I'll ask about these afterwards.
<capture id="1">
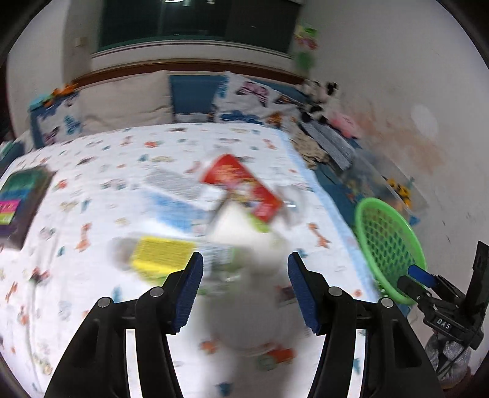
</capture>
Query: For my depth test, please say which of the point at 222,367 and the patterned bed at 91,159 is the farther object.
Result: patterned bed at 91,159
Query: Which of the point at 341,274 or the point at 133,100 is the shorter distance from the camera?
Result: point at 341,274
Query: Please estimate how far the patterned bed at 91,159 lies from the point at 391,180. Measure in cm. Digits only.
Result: 110.1
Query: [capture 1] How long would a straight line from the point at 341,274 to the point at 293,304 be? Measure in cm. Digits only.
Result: 9.7
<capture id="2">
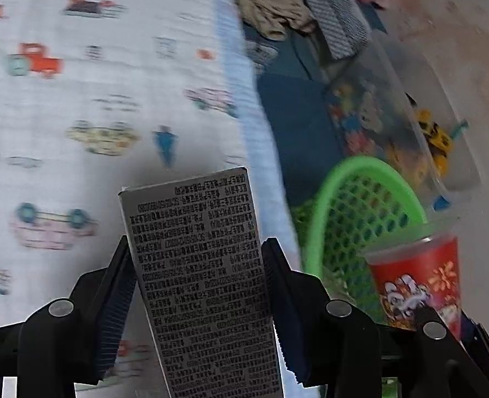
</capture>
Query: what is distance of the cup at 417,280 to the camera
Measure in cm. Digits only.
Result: 23.0
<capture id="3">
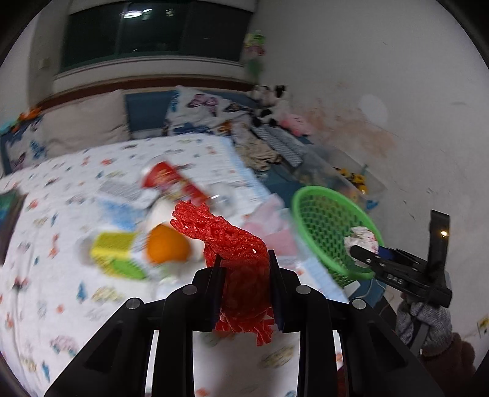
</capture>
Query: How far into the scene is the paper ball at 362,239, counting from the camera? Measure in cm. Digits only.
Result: 23.7
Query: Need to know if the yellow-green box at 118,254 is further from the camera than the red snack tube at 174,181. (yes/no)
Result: no
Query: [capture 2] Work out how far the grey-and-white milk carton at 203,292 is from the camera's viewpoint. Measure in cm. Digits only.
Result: 10.2
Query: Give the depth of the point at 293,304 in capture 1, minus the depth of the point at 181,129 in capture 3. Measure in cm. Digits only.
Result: -85.0
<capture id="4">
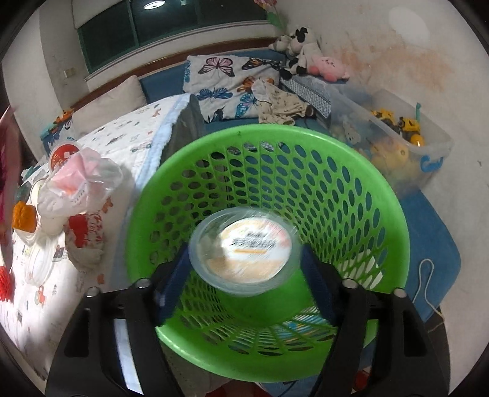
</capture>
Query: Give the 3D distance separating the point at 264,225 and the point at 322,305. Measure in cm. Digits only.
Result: 6.6
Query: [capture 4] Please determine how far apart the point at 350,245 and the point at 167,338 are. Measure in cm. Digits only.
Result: 22.7
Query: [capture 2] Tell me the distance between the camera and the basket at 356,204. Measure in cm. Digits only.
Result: 43.3
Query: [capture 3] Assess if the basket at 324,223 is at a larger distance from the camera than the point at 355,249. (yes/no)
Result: yes
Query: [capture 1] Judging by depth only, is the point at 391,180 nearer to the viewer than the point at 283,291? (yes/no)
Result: no
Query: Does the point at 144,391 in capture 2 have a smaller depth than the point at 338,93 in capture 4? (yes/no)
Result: yes
